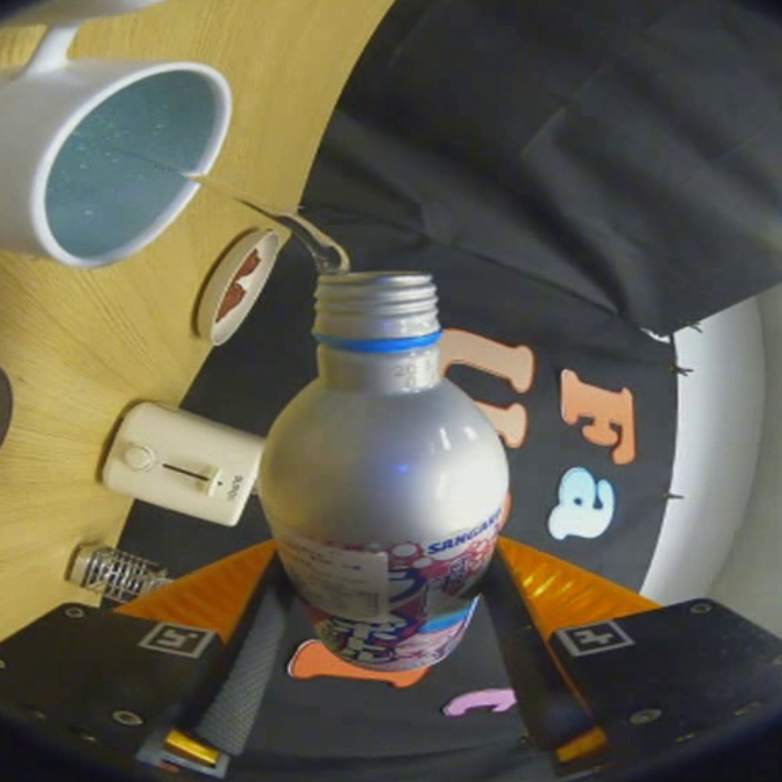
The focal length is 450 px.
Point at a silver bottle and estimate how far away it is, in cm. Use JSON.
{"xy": [384, 466], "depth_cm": 9.1}
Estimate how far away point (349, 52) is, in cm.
42.3
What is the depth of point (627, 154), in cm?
61.6
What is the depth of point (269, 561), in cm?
12.6
